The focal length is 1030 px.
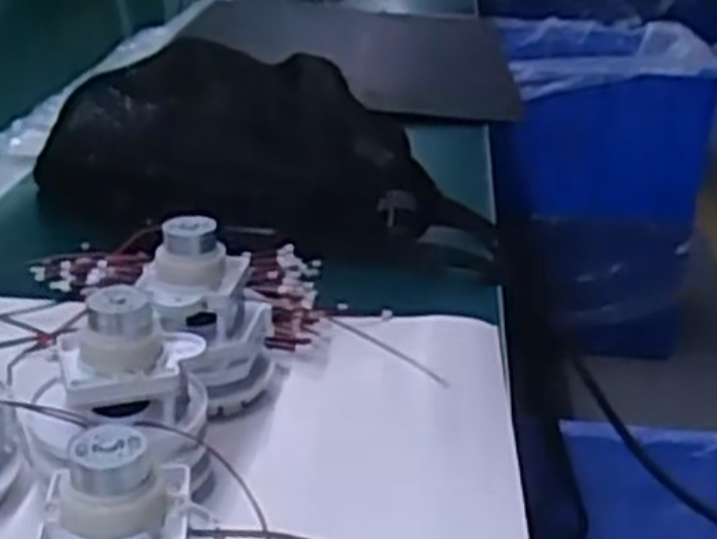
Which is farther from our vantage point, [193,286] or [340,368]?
[340,368]

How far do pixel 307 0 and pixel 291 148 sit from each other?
905 millimetres

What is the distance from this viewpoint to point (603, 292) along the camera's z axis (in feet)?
6.93

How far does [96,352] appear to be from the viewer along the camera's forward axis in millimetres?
383

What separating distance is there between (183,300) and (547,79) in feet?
5.56

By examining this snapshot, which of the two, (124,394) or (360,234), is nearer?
(124,394)

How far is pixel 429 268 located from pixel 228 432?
0.637 feet

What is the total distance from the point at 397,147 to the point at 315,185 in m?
0.06

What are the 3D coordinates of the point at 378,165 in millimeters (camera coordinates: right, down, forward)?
(12, -64, 646)

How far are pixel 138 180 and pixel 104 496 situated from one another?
388mm

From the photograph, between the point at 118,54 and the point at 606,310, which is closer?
the point at 118,54

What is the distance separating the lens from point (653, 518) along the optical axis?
0.82m

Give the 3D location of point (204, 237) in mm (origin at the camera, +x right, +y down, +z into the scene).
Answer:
(-68, -14, 455)

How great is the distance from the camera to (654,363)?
230.4 cm

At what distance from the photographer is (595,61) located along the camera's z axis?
7.283ft

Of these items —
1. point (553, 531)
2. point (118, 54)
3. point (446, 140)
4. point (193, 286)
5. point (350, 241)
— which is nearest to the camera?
point (193, 286)

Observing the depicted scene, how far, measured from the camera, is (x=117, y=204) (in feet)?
2.23

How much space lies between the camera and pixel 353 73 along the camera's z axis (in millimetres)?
1312

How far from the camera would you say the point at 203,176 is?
638 millimetres

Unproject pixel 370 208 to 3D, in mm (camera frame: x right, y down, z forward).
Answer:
(7, -38, 655)

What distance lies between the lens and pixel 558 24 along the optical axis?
2.61 m

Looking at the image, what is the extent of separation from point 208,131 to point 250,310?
7.65 inches

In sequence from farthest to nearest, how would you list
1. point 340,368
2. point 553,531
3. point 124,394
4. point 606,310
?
point 606,310 → point 553,531 → point 340,368 → point 124,394
